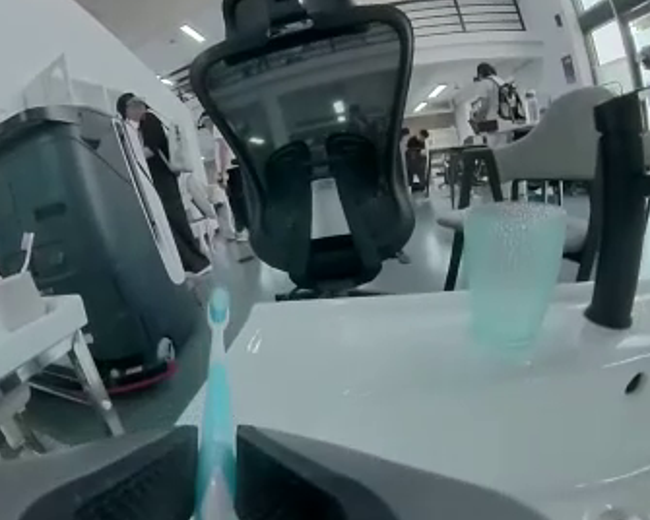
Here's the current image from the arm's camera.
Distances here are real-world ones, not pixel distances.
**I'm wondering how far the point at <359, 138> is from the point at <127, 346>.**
96.2 centimetres

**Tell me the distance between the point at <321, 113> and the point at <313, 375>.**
65.4 centimetres

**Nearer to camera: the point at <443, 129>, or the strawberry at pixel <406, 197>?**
Not visible

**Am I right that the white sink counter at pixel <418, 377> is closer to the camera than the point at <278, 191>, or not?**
Yes

